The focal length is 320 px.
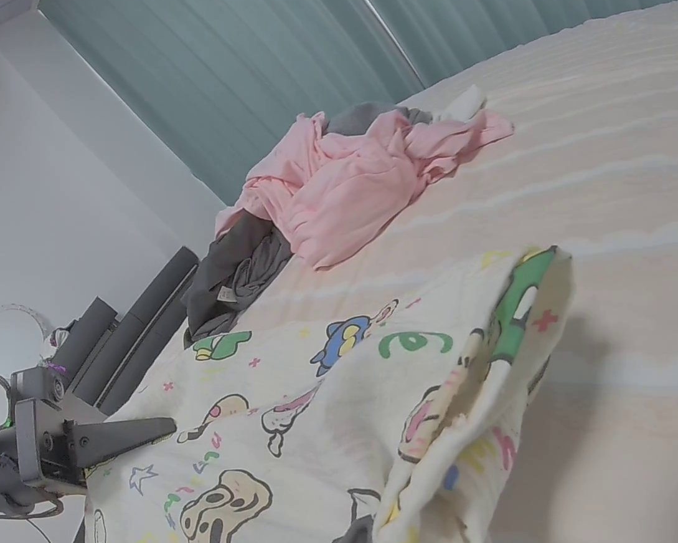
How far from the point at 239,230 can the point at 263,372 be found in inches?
12.89

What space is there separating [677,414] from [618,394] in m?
0.02

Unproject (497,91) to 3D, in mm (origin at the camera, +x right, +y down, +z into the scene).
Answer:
(263, -328, 509)

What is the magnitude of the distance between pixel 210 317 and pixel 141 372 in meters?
1.73

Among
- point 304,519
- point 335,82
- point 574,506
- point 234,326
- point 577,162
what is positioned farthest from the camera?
point 335,82

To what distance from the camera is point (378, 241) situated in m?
0.33

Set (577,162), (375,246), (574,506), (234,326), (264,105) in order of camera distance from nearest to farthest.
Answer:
1. (574,506)
2. (577,162)
3. (375,246)
4. (234,326)
5. (264,105)

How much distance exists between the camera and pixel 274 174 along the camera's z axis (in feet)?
1.56

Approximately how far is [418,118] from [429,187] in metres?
0.17

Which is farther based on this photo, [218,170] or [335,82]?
[218,170]

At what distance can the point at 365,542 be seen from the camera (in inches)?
2.17

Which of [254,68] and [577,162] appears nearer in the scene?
[577,162]

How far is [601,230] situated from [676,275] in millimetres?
54

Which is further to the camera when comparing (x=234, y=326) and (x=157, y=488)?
(x=234, y=326)

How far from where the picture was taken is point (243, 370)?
0.19m

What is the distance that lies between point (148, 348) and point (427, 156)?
80.91 inches

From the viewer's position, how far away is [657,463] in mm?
57

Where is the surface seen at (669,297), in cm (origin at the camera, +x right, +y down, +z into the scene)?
(13.8, 0.2, 9.5)

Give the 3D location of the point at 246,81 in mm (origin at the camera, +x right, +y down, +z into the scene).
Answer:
(-522, -1061, 1719)

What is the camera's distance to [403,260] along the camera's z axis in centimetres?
26.7

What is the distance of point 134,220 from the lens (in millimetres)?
2066

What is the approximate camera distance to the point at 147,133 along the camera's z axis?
86.56 inches

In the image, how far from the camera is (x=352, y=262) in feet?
1.10
